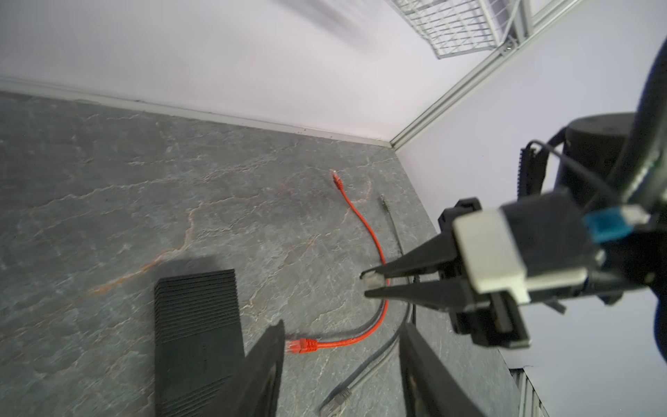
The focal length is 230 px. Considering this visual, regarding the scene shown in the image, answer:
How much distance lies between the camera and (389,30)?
40.5cm

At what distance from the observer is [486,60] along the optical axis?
2.019 ft

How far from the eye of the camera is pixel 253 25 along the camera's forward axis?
0.972 ft

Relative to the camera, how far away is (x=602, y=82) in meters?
0.509

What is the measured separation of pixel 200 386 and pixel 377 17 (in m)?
0.487

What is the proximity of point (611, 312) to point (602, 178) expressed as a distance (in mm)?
648

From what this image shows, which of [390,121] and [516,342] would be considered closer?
[516,342]

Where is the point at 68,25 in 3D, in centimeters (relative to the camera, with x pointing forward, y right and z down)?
(22.2, -25.4, -15.8)

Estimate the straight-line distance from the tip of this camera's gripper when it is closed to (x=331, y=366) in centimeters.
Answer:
25.2

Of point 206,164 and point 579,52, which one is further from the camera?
point 579,52

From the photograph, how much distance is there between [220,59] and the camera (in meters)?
0.311

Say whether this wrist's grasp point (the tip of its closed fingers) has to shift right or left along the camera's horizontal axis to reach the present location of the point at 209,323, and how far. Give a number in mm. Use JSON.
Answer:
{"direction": "left", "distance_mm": 117}

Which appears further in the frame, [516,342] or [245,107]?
[245,107]

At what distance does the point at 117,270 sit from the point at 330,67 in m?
0.394

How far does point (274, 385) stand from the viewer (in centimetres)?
6.6

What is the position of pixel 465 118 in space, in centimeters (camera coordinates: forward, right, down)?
(68.4, 37.2, -23.7)

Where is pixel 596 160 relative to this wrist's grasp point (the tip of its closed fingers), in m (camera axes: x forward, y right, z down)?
(0.055, 0.166, -0.078)

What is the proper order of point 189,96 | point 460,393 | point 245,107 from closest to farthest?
1. point 460,393
2. point 189,96
3. point 245,107

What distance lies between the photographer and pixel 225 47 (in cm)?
30.2

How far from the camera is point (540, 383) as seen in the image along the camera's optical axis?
64.0 centimetres

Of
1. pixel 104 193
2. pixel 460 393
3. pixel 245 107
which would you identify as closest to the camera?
pixel 460 393

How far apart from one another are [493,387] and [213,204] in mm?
669

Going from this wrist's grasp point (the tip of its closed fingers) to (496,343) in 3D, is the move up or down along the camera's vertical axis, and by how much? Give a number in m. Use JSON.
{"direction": "down", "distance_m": 0.042}

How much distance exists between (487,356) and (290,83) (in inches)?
27.88

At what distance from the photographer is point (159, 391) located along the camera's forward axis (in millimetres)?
179

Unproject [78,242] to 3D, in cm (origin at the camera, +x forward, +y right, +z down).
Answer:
(20.4, -22.5, 3.0)
